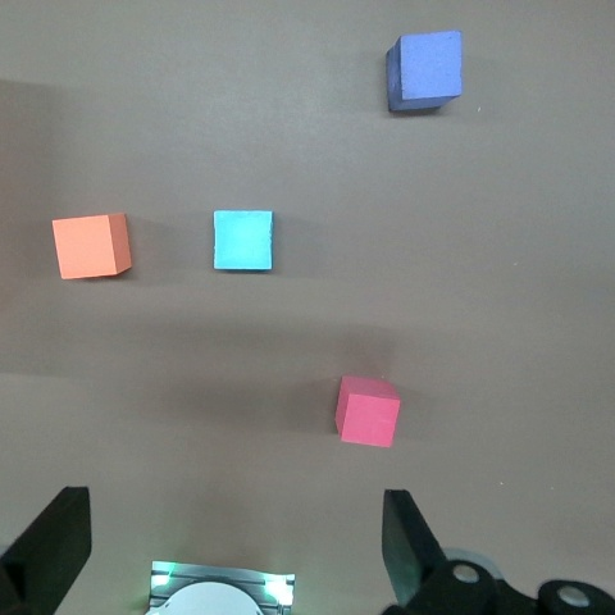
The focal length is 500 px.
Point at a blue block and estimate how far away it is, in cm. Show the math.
Pixel: (424, 63)
Edge pixels: (387, 71), (460, 71)
Apparent span = 460 − 387 = 73 px
Physical span ≈ 7.3 cm
Depth = focal length × physical span / apparent span = 500 × 7.3 / 73 = 50.0 cm
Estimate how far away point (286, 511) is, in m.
0.65
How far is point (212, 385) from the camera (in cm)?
61.4
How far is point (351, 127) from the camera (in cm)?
54.7
